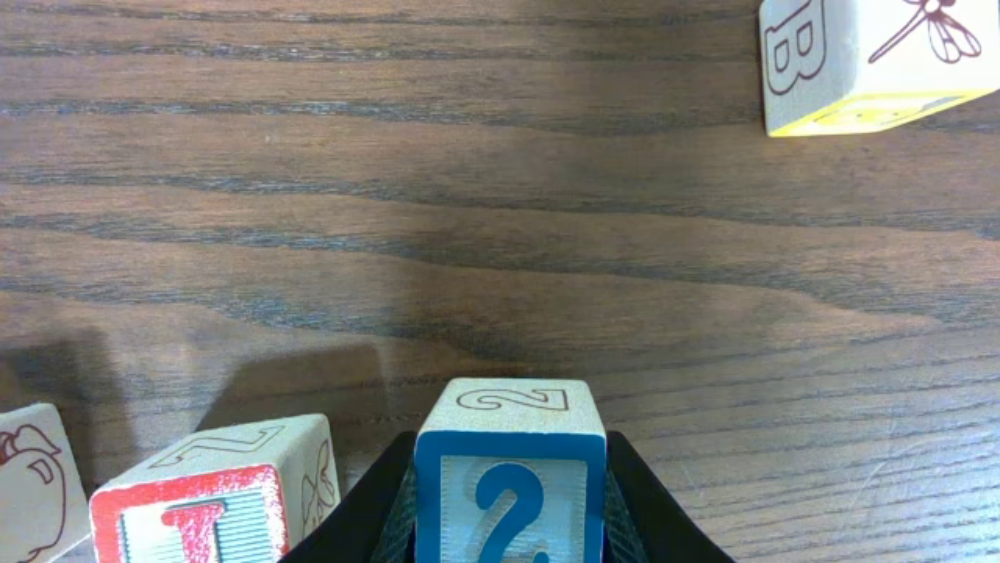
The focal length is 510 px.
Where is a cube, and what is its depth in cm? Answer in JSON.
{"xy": [230, 494], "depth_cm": 8.0}
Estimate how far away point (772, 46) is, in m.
0.11
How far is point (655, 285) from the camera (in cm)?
11.7
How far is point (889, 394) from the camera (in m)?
0.12
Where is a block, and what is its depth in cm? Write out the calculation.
Position in the image: (511, 444)
Endpoints: (416, 470), (605, 470)
Span in pixels = 605 - 416 = 189 px
Physical span: about 3.0 cm
Distance from the camera = focal length * physical span / span in pixels = 510 * 3.0 / 189 = 8.1 cm
